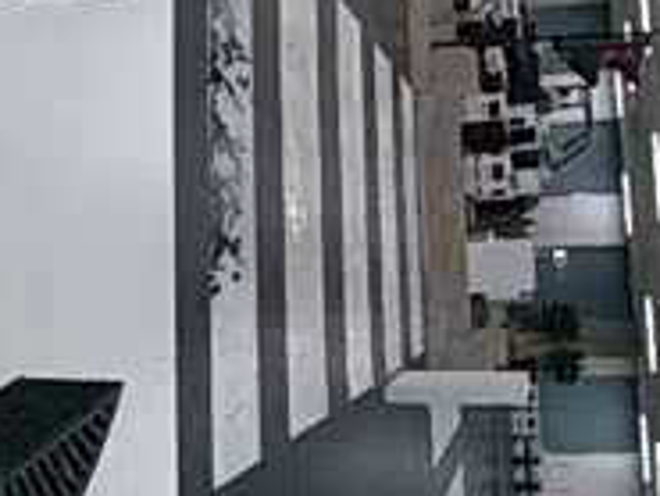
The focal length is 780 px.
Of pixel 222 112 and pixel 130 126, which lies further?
pixel 222 112

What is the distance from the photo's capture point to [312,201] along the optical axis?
12.087 feet

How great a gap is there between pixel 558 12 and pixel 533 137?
4.798 meters

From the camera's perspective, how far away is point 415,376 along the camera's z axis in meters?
5.265

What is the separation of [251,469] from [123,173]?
2.373m

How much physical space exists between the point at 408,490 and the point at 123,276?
5.298m

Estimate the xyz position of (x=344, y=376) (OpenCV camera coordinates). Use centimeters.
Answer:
(8.3, 66.5, 413.1)

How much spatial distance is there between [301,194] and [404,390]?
206.3 cm

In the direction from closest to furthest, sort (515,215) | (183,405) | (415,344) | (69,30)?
(69,30)
(183,405)
(415,344)
(515,215)

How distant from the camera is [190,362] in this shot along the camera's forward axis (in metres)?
2.451

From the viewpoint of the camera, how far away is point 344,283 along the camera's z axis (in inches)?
165.41

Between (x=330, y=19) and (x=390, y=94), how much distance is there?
1564mm

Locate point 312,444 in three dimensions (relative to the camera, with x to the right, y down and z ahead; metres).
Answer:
(-0.071, 0.871, 3.568)

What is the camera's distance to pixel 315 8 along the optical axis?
12.601 feet

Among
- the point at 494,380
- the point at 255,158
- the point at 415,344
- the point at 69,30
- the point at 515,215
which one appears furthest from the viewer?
the point at 515,215

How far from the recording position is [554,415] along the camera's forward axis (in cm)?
1414.9

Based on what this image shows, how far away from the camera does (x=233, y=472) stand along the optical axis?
107.33 inches

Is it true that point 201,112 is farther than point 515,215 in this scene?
No

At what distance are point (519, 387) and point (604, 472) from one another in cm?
996.1

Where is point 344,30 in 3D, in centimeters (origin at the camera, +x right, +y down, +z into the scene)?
(8.6, -126.3, 441.3)

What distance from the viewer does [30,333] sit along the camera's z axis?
1.829 feet

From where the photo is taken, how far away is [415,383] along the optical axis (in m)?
5.132
